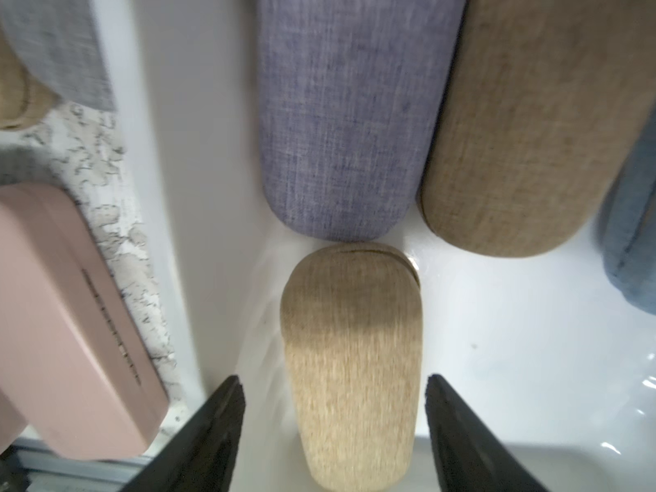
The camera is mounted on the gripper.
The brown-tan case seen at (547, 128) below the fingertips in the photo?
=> no
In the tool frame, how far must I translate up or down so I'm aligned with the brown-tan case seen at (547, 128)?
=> up by 0.079 meters
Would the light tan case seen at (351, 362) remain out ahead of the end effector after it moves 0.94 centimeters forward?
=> yes
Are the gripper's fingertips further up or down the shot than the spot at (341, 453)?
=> up
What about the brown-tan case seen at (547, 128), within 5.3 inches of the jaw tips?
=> yes
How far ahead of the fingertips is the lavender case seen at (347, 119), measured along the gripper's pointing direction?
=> 0.032 meters
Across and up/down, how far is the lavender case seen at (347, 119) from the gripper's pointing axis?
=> right by 0.003 meters, then up by 0.081 meters
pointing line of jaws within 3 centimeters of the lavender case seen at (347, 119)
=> no
